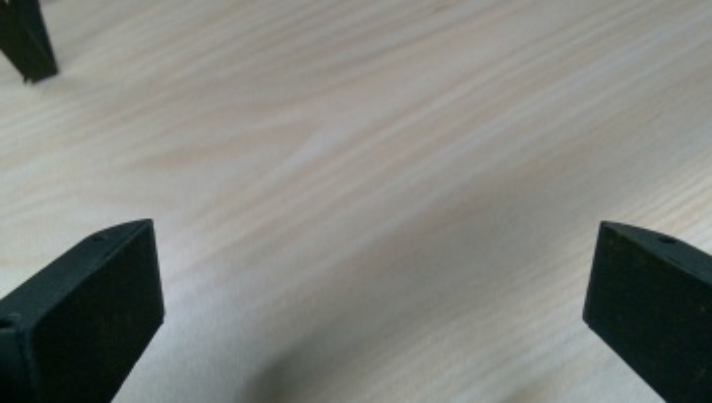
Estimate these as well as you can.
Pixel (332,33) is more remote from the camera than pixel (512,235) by 72 mm.
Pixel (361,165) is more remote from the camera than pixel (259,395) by 51 mm.
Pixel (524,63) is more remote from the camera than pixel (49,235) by 44 mm.
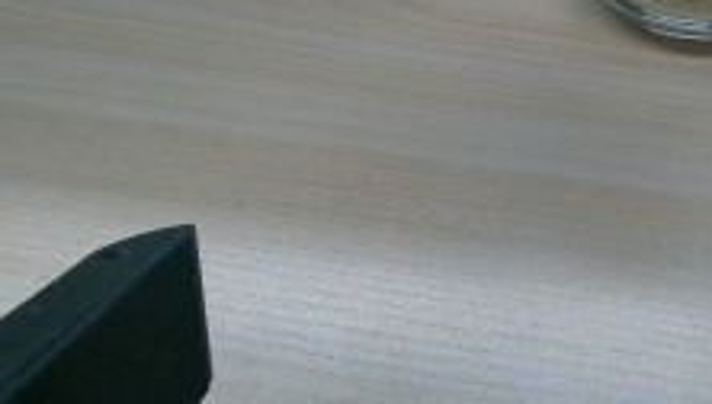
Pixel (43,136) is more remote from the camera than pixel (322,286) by 37 mm.
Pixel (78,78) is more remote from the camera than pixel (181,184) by 27 mm.
